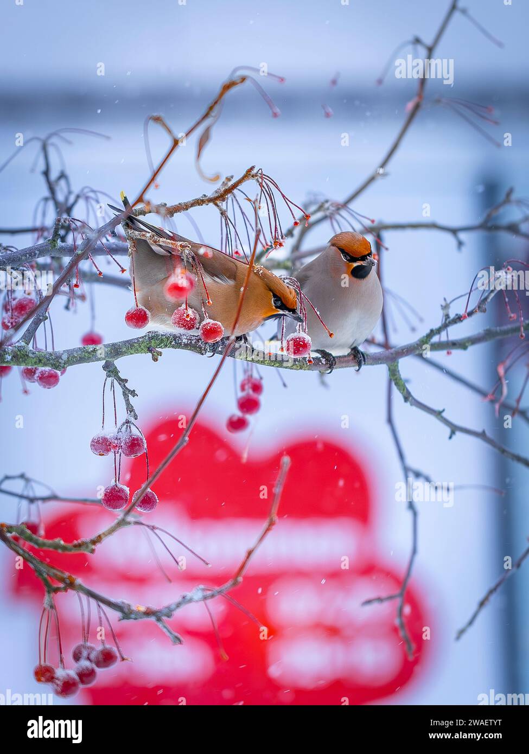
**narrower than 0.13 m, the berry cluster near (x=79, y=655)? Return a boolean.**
true

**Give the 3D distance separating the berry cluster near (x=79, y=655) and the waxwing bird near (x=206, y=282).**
approximately 0.317 m

